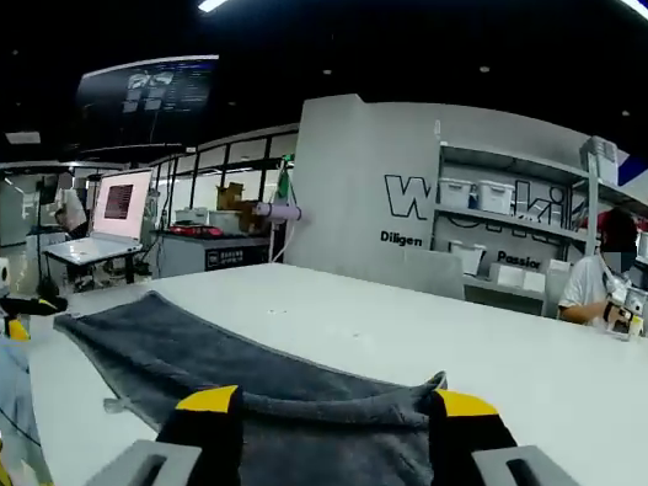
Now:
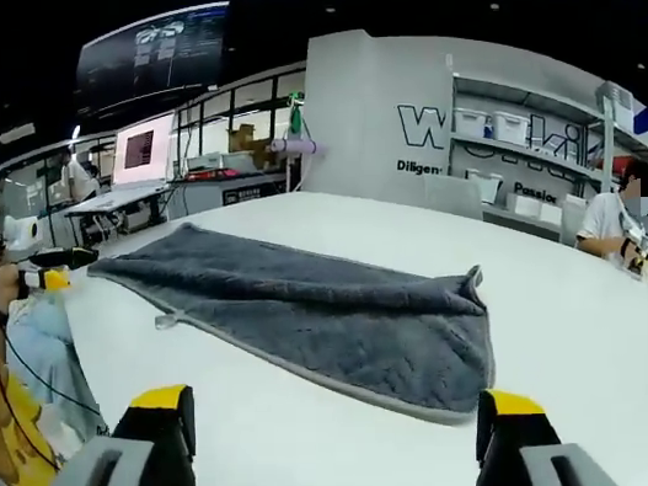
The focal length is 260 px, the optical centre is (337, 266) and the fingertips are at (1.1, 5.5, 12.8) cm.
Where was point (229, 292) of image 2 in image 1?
[175, 387]
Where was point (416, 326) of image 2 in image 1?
[363, 447]
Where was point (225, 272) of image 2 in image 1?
[171, 367]
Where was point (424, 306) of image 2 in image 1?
[375, 424]
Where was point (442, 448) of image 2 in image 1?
out of view
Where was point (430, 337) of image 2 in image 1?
[376, 461]
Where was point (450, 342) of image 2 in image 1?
[397, 467]
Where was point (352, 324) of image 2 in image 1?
[294, 441]
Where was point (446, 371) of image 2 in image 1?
out of view
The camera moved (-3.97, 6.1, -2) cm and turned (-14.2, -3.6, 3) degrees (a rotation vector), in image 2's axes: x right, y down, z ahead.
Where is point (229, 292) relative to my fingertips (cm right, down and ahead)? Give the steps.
Match in image 1: (175, 387)
Lens distortion: too large to triangulate
Estimated depth ≈ 31.7 cm
Right of the camera ≈ -14.1 cm
Down from the camera ≈ 3.4 cm
Offset = (right, down, depth) - fingertips = (-14.1, 3.4, 31.7) - (1.1, 5.5, 12.8) = (-15.2, -2.1, 18.9) cm
Between the fingers? no
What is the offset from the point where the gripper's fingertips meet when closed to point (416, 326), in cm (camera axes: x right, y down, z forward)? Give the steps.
Match in image 1: (363, 447)
Lens distortion: too large to triangulate
Estimated depth ≈ 28.8 cm
Right of the camera ≈ 9.2 cm
Down from the camera ≈ 7.1 cm
Offset = (right, down, depth) - fingertips = (9.2, 7.1, 28.8) - (1.1, 5.5, 12.8) = (8.1, 1.6, 16.0) cm
Between the fingers? no
